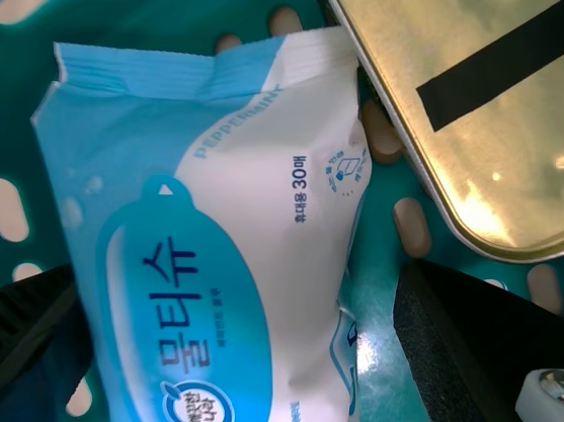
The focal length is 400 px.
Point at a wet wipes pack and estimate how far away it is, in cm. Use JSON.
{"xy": [211, 263], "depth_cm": 9.3}
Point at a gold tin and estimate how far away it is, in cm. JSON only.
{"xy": [524, 177], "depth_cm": 8.4}
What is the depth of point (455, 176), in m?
0.09
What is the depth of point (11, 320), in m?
0.09
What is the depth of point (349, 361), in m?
0.11
